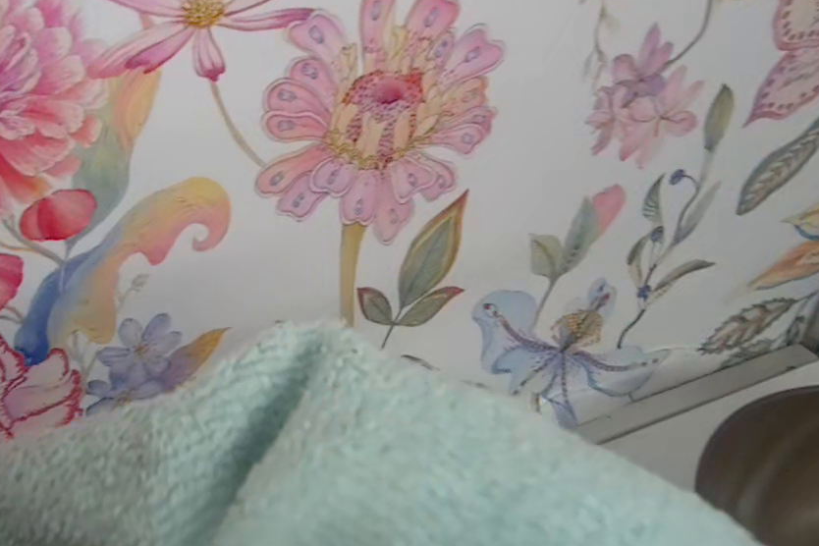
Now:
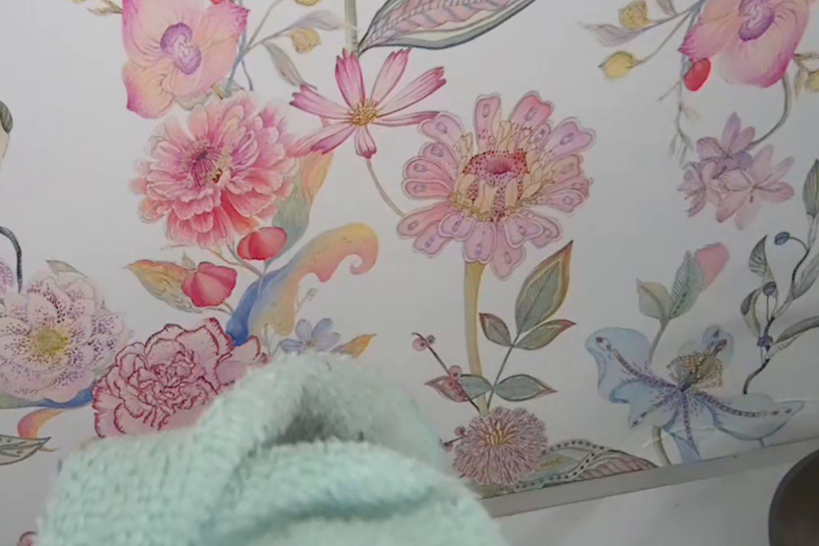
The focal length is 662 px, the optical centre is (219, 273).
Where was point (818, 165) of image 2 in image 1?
[724, 90]
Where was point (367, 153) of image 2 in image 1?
[212, 73]
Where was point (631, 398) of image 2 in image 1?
[513, 366]
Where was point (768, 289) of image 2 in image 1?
[655, 234]
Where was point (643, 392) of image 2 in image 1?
[525, 358]
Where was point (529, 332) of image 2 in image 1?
[413, 305]
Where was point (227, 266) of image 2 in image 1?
[6, 252]
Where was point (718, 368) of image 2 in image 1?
[598, 324]
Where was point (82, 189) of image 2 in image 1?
out of view
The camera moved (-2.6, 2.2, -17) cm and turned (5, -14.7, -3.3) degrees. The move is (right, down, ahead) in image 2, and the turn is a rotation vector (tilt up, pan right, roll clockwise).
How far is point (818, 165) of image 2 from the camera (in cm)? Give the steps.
Match in image 1: (724, 90)
Lens distortion: small, but non-square pixels can throw off triangulation
Depth ≈ 51.9 cm
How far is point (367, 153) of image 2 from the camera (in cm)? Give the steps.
Match in image 1: (212, 73)
Lens distortion: small, but non-square pixels can throw off triangulation
Depth ≈ 48.9 cm
